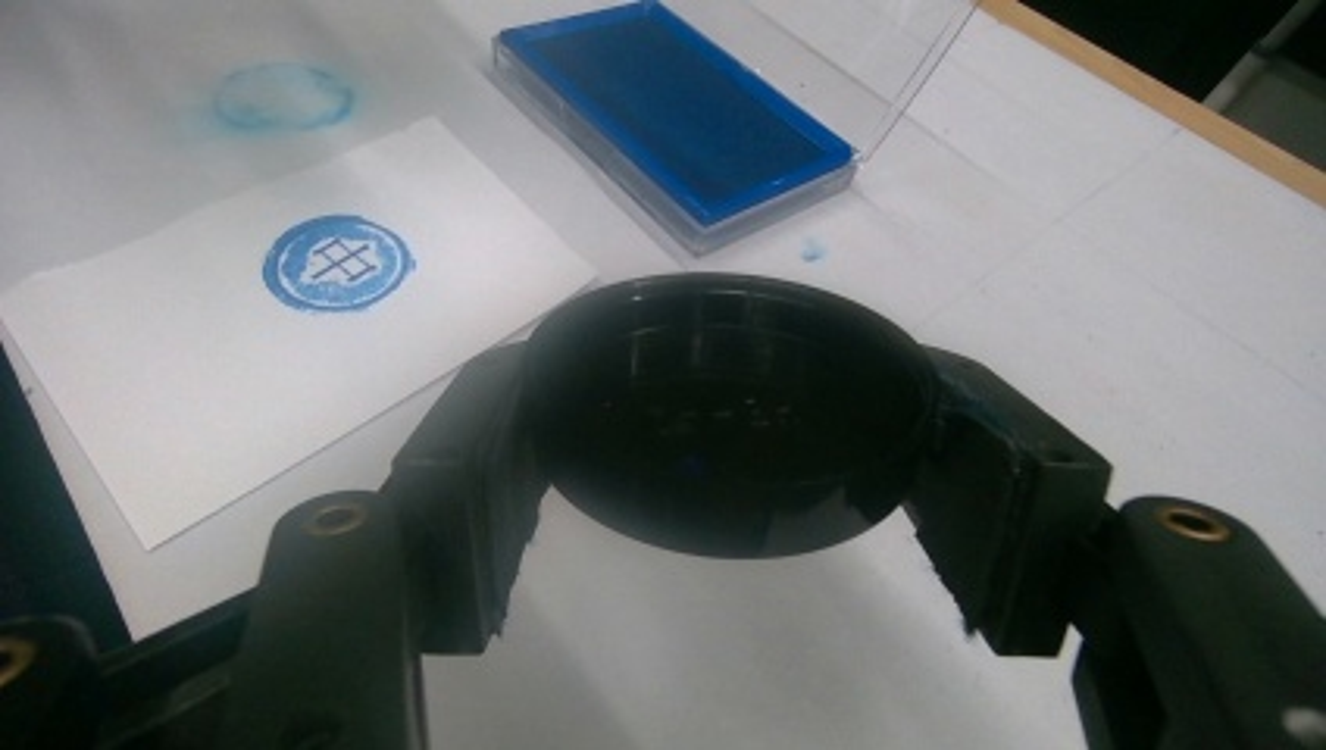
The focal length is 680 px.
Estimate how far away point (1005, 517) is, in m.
0.073
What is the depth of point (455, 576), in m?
0.069
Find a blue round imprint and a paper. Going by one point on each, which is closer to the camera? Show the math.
Blue round imprint: pixel (339, 264), depth ≈ 21.4 cm
Paper: pixel (223, 342), depth ≈ 19.1 cm
Comparison: 19.1 < 21.4
Answer: paper
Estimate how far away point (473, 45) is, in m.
0.302
